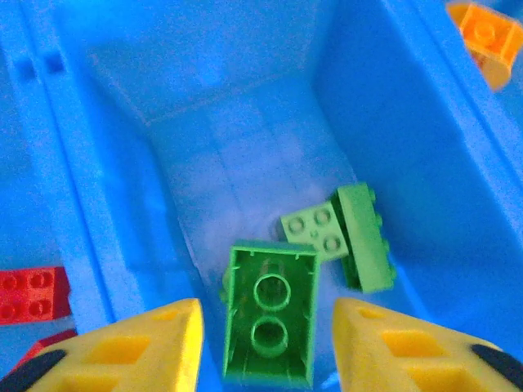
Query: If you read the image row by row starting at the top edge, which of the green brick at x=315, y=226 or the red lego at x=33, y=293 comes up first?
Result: the green brick
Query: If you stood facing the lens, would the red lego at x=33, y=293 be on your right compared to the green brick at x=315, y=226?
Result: yes
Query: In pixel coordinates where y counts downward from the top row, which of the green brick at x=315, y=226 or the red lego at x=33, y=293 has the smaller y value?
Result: the green brick
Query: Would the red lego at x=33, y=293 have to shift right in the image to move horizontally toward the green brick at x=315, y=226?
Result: yes
